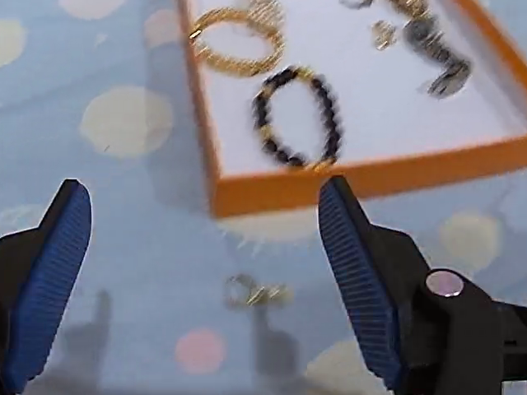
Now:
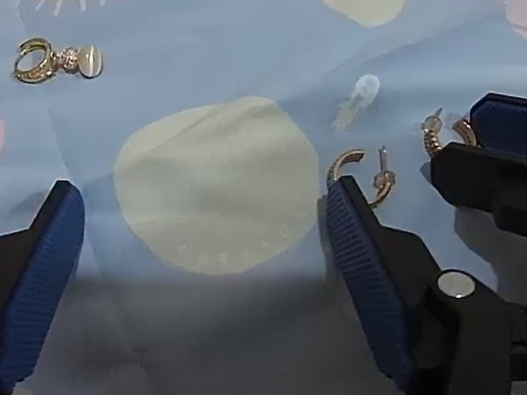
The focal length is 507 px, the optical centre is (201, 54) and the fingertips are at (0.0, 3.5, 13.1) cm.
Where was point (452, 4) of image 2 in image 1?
out of view
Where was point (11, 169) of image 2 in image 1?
[231, 374]
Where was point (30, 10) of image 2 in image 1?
[234, 247]
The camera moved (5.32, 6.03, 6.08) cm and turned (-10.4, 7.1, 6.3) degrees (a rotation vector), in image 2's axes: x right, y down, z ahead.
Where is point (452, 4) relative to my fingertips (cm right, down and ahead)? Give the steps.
In image 1: out of view, so can't triangulate
Estimated depth ≈ 17.8 cm
Right of the camera ≈ 9.7 cm
Down from the camera ≈ -1.9 cm
From the fingertips = (right, down, depth) - fingertips = (9.7, -1.9, 17.8) - (0.0, 3.5, 13.1) = (9.7, -5.4, 4.7) cm
Between the fingers? no
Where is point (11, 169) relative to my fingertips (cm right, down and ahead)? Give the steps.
In image 1: (231, 374)
Lens distortion: too large to triangulate
Estimated depth ≈ 13.0 cm
Right of the camera ≈ -5.2 cm
Down from the camera ≈ 3.2 cm
From the fingertips = (right, down, depth) - fingertips = (-5.2, 3.2, 13.0) - (0.0, 3.5, 13.1) = (-5.2, -0.3, -0.1) cm
Between the fingers? no
